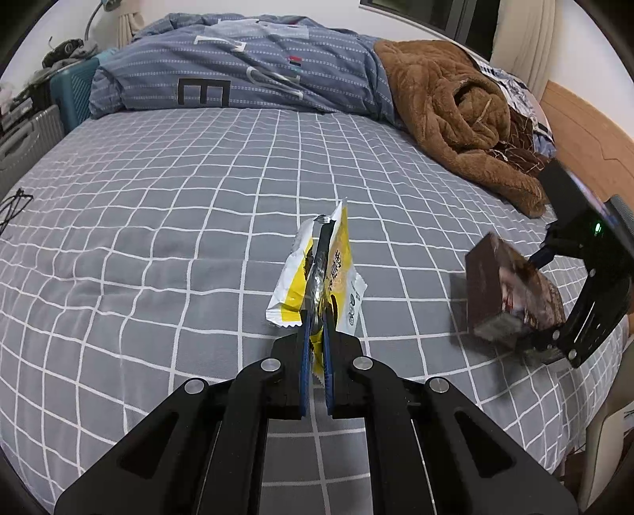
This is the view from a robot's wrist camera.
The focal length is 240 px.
From the lens, the point at (479, 220) is about thirty-six centimetres away.
The camera's distance to the point at (367, 243) comes out to twenty-six centimetres.
The point at (428, 276) appears at a camera distance of twenty-four centimetres.
